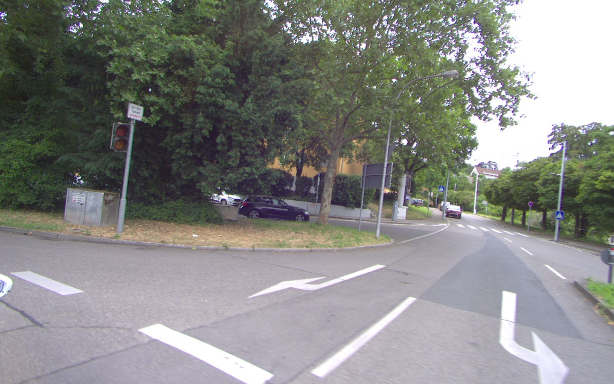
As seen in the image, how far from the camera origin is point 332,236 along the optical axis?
12.9 meters

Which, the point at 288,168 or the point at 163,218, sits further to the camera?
the point at 288,168

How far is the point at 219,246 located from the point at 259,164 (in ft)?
10.0

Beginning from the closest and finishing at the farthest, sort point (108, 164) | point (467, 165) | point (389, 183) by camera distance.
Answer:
1. point (108, 164)
2. point (389, 183)
3. point (467, 165)

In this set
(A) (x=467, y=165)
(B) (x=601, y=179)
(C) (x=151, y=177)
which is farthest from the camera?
(A) (x=467, y=165)

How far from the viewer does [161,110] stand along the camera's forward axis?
10026 millimetres

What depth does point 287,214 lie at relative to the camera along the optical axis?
18281 millimetres

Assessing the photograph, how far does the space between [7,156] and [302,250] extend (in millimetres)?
9926

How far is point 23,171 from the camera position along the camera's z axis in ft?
34.7

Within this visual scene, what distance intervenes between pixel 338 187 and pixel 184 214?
17984 mm

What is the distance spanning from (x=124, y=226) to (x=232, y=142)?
4.42 metres

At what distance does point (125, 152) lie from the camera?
9905 mm

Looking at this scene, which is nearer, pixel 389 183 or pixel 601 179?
pixel 389 183

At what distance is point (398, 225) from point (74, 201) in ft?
68.0

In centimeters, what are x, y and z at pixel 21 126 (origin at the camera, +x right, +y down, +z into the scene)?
(-1039, -260, 1144)

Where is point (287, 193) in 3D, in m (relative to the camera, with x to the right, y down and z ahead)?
(-2.15, -0.66, 31.95)

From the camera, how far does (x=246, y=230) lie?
12.0 meters

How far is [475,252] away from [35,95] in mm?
17640

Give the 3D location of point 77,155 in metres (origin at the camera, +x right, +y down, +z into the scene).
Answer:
(-7.21, -1.37, 9.86)

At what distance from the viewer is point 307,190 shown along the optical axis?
2999 centimetres

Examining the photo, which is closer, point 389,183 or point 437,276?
point 437,276

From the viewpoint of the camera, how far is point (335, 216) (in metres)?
27.4

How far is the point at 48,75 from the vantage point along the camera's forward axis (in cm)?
1206
